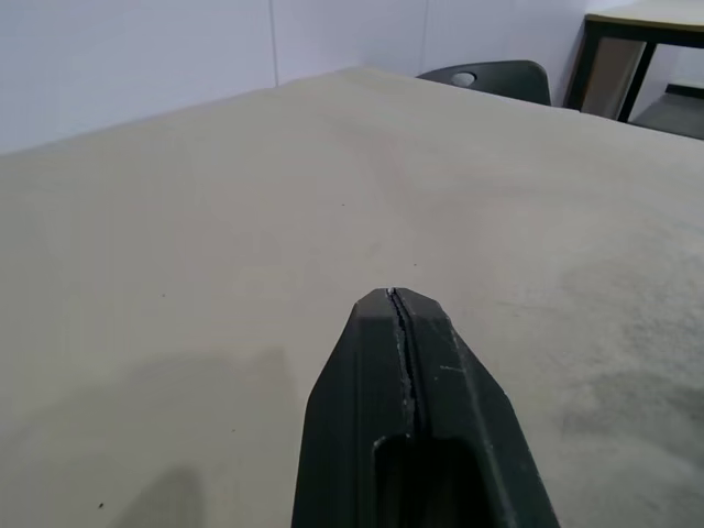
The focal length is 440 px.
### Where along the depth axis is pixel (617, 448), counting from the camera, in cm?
About 17.5 centimetres.

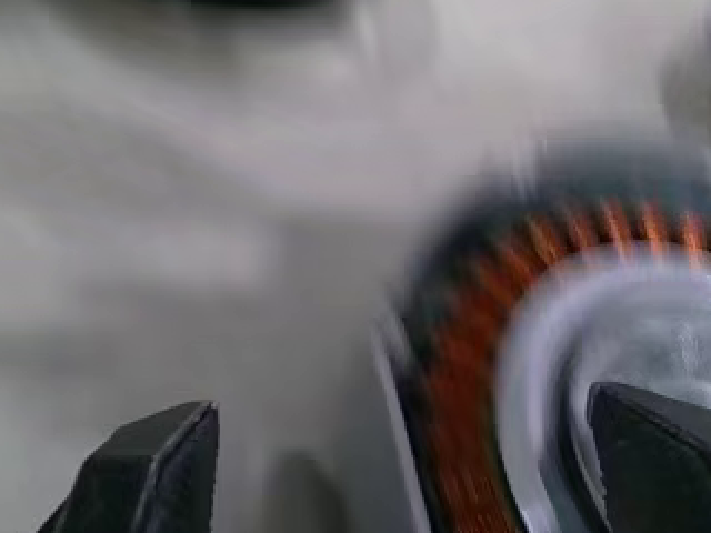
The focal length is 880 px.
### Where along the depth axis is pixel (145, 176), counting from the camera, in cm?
About 14.6 centimetres.

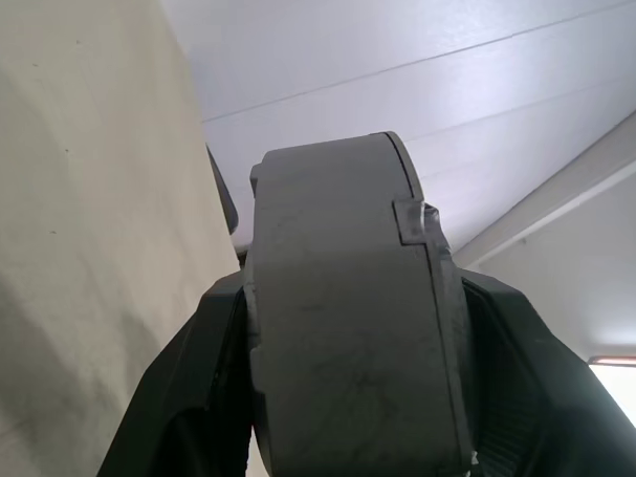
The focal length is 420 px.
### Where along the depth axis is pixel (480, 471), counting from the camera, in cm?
About 7.4 centimetres.

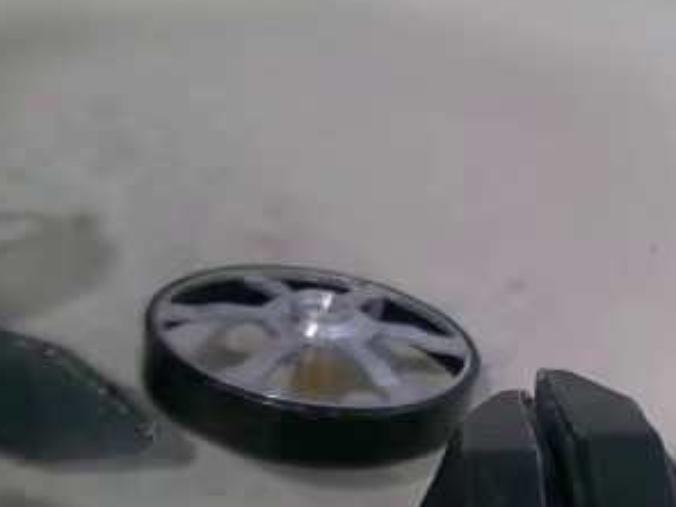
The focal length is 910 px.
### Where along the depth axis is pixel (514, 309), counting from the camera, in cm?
About 27.2 centimetres.

